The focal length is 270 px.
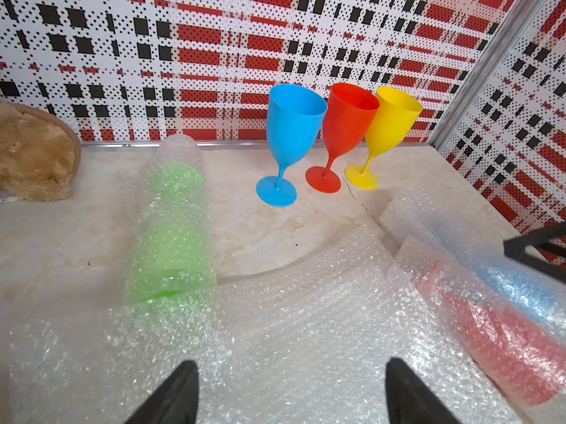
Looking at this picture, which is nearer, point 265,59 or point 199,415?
point 199,415

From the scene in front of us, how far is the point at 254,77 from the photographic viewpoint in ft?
1.772

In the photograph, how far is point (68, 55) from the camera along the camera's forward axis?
16.53 inches

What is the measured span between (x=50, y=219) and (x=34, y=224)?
17 millimetres

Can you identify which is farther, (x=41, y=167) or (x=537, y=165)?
(x=537, y=165)

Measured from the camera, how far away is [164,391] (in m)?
0.077

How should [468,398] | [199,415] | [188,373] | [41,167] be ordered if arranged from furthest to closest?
1. [41,167]
2. [468,398]
3. [199,415]
4. [188,373]

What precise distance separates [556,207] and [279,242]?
2.006ft

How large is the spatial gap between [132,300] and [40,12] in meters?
0.392

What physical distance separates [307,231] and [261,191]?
4.30 inches

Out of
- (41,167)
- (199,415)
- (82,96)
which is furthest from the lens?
(82,96)

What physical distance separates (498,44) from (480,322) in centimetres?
64.0

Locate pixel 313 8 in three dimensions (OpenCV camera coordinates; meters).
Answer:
(0.054, -0.332, 0.483)

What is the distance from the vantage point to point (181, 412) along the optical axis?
0.080 metres

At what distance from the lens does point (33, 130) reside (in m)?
0.344

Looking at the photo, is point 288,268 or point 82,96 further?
point 82,96

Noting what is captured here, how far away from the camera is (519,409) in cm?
32.2

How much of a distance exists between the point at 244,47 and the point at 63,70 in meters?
0.283

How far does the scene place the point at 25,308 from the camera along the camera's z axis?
29.1 cm

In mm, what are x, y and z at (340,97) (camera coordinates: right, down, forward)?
(97, -180, 462)

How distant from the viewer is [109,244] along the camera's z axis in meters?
0.360

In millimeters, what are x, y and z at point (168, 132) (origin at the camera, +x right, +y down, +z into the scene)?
(-228, -150, 560)

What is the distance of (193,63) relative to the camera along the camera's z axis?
1.595ft
